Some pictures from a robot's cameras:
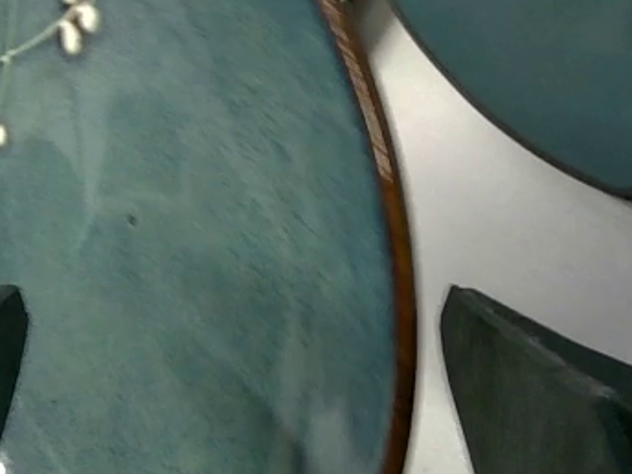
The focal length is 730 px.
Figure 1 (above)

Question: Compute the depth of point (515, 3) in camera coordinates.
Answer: about 31 centimetres

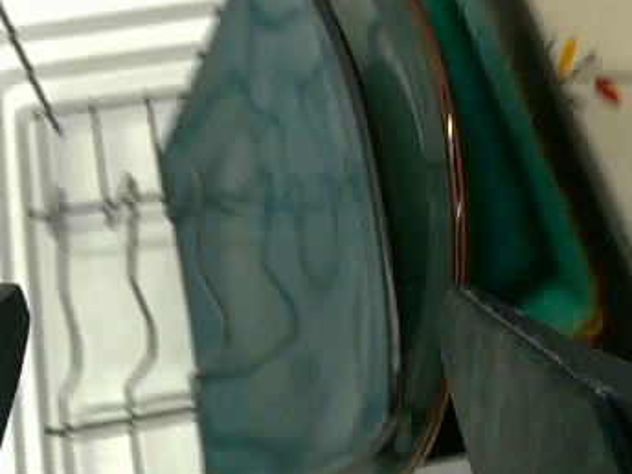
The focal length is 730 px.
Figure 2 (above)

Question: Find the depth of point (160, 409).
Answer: about 35 centimetres

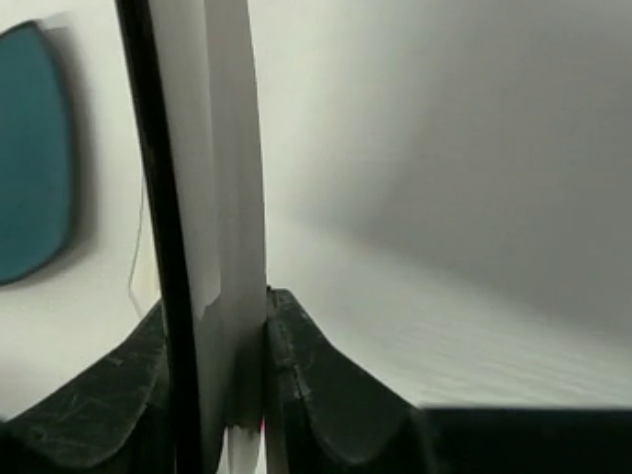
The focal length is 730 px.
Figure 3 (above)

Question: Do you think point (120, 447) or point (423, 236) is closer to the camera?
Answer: point (120, 447)

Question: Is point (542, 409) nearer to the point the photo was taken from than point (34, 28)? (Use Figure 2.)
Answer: yes

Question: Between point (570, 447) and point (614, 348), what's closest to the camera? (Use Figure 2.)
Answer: point (570, 447)

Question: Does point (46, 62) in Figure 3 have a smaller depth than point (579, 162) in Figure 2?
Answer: no

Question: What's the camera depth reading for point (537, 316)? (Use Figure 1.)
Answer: about 30 centimetres

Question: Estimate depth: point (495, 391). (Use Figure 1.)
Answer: about 12 centimetres

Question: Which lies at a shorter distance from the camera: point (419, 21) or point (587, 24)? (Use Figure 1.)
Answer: point (587, 24)

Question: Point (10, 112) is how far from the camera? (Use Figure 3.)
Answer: about 50 centimetres

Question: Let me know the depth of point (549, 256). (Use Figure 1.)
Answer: about 30 centimetres

